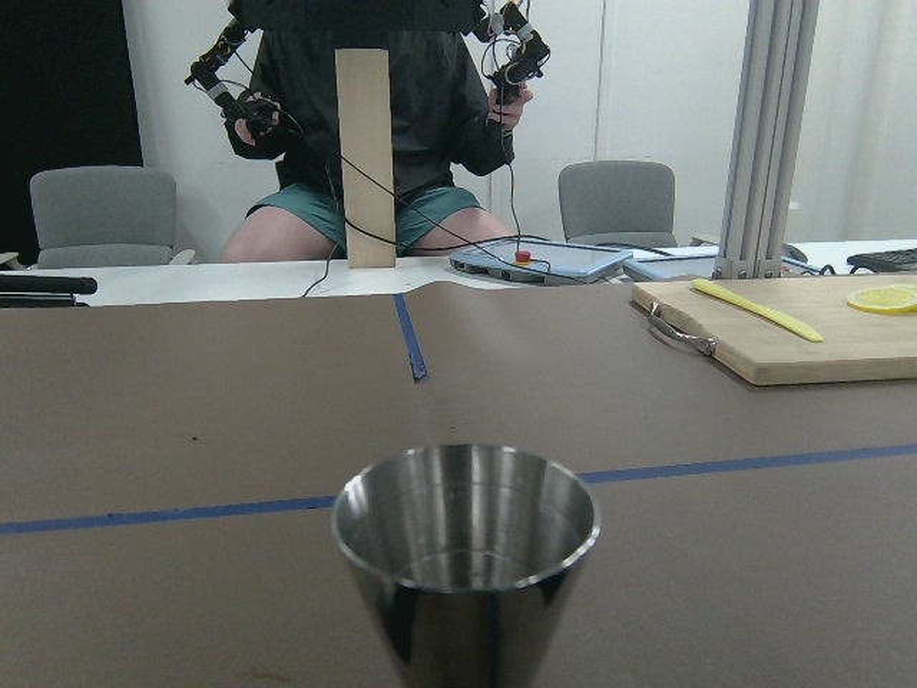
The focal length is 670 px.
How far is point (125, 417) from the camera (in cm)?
43.1
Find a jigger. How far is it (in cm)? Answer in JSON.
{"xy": [466, 541], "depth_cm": 14.1}
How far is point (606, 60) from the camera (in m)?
2.53
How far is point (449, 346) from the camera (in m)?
0.56
